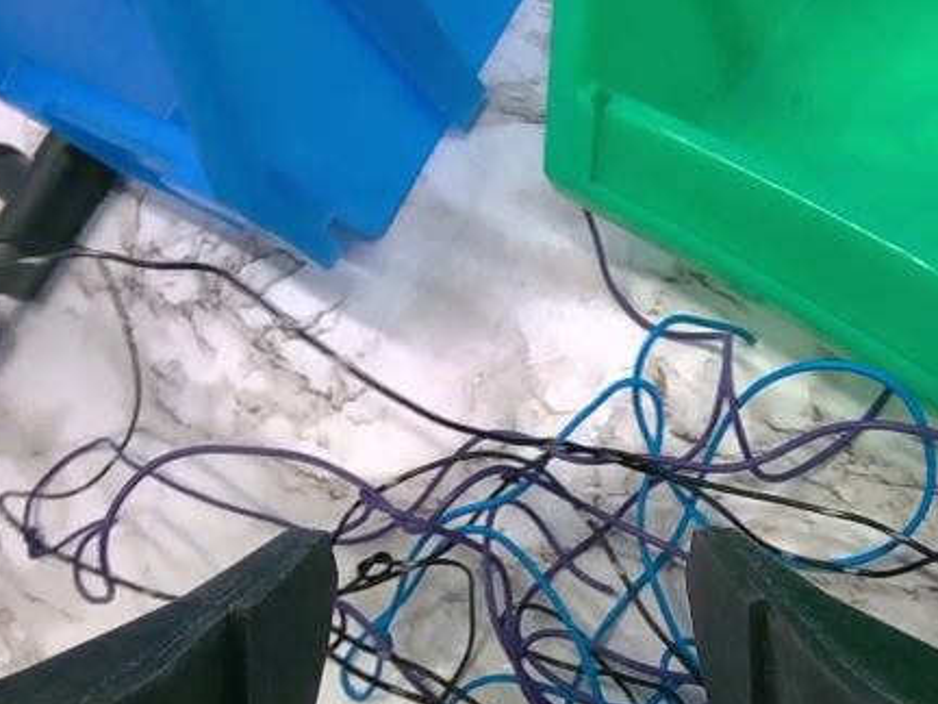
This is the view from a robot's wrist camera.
Question: If this image were projected onto a see-through screen, is the green bin at (913, 122) on the left or right for viewers behind the screen?
Answer: left

Question: Which of the image's two halves, right or left, should you print if you want the green bin at (913, 122) in the print?
Answer: right

Question: If you had to point to where the blue bin at (265, 64) is, would you point right or left of centre?
Answer: left

